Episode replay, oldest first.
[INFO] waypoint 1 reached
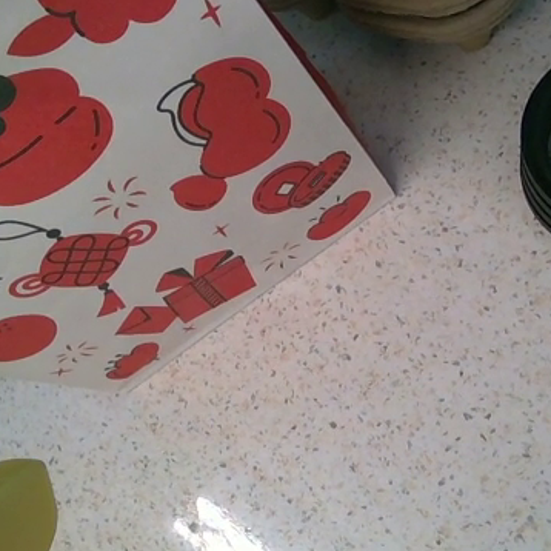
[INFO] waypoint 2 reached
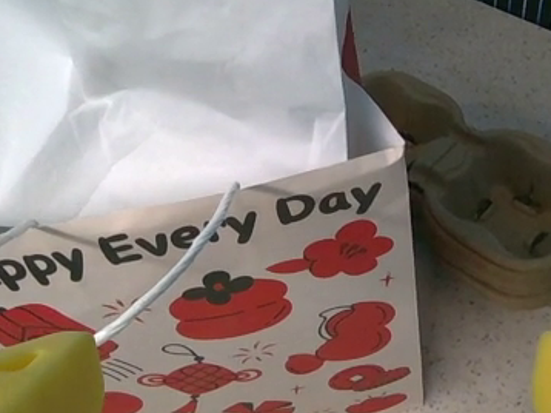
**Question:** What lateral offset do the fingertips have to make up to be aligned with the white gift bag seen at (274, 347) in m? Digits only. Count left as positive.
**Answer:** +0.019

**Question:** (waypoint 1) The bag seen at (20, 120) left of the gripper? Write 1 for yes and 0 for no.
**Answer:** 1

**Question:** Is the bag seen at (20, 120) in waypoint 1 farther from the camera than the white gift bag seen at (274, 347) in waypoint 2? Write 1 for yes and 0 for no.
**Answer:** 0

